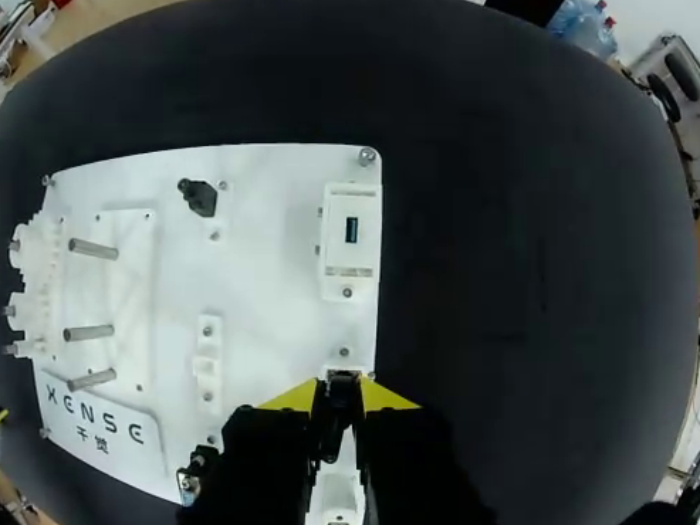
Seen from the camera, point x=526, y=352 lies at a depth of 15.9 centimetres.
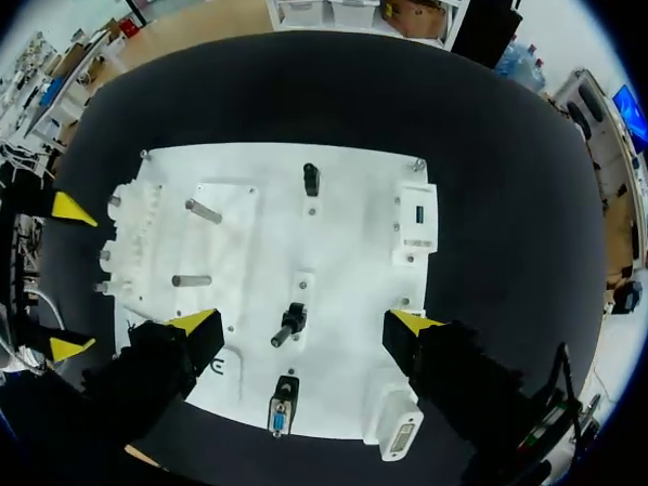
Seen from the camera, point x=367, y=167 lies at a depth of 17.1 centimetres.
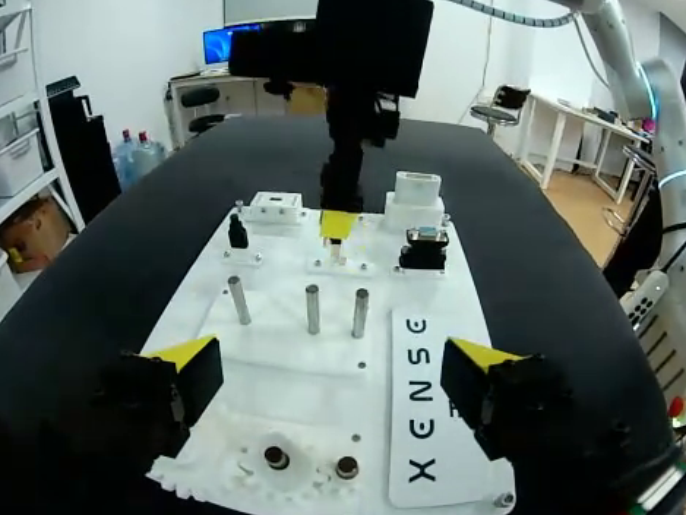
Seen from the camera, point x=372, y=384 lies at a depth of 18.2 centimetres.
